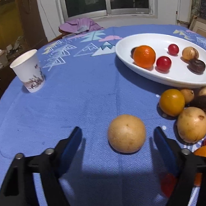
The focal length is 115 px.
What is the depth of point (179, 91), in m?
0.142
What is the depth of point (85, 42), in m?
0.389
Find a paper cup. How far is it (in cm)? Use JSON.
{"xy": [28, 71], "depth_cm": 18.1}
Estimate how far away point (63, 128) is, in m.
0.153
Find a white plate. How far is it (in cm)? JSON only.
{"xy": [173, 80], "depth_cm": 14.9}
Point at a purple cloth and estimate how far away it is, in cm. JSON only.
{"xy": [80, 24], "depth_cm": 86.0}
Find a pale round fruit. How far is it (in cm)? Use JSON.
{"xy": [127, 133], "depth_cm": 10.7}
